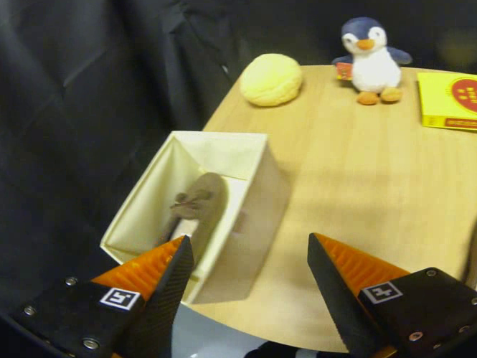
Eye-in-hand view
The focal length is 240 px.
Q1. Along the viewing direction, how far away is the cream fabric storage box near column 249, row 192, in mm? Digits only.
A1. 287

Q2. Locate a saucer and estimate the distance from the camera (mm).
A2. Saucer not visible

Q3. At which pixel can you see the table, and how far away, in mm?
A3. column 389, row 185, 354 millimeters

Q4. Give the pixel coordinates of a yellow round cushion.
A4. column 271, row 79

